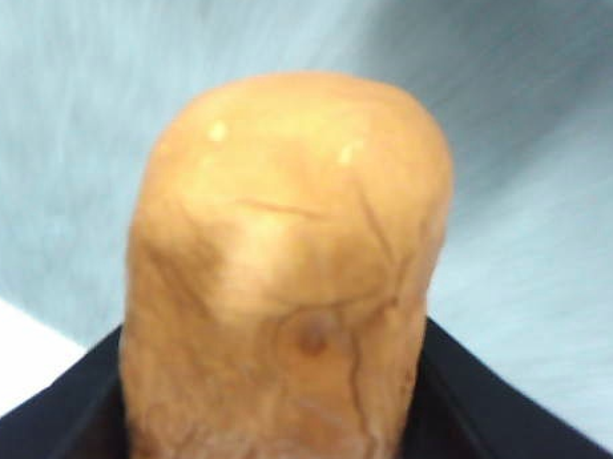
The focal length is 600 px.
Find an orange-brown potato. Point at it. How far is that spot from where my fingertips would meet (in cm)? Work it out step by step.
Where the fingertips would meet: at (272, 315), depth ≈ 12.3 cm
Orange-brown potato: at (287, 233), depth ≈ 6.9 cm
Forward = object depth - fingertip depth = 6.9 - 12.3 = -5.4 cm
Right of the fingertips ≈ 0.1 cm
Down from the fingertips ≈ -2.2 cm
Straight-line distance = √(forward² + right² + down²) = √((-5.4)² + 0.1² + (-2.2)²) = 5.8 cm
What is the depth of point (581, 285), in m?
0.204
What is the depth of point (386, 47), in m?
0.193
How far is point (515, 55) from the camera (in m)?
0.187
